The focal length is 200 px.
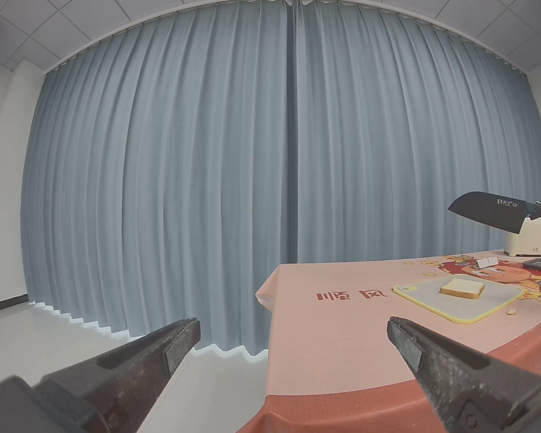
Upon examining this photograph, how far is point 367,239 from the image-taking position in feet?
3.786

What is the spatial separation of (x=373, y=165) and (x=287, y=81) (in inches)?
31.32

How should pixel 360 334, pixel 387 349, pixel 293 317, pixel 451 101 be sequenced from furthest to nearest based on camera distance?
pixel 451 101
pixel 293 317
pixel 360 334
pixel 387 349

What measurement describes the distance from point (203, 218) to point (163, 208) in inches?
10.78

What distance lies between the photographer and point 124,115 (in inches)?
48.96

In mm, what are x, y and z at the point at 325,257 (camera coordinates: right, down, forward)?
(325, 242, 1161)

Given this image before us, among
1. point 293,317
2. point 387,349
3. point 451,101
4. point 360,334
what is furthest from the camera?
point 451,101

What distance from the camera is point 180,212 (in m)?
1.226

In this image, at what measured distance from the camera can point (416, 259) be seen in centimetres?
64.6

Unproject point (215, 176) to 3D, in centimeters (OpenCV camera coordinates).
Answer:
(-33.1, -23.9, 120.6)

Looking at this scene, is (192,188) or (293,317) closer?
(293,317)

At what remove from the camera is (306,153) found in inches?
46.10

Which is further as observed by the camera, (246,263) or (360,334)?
(246,263)

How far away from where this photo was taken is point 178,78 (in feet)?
4.021

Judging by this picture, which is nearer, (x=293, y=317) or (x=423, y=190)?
(x=293, y=317)

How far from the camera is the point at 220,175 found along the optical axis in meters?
1.194

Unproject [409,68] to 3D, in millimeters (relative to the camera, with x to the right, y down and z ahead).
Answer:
(1075, -1190, 1177)

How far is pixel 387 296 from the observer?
1.122 ft

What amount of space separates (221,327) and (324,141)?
4.389 feet

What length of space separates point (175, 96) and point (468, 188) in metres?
2.211

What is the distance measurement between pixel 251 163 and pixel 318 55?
0.957 meters

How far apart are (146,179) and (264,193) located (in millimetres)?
795

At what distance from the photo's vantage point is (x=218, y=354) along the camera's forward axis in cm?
119.8
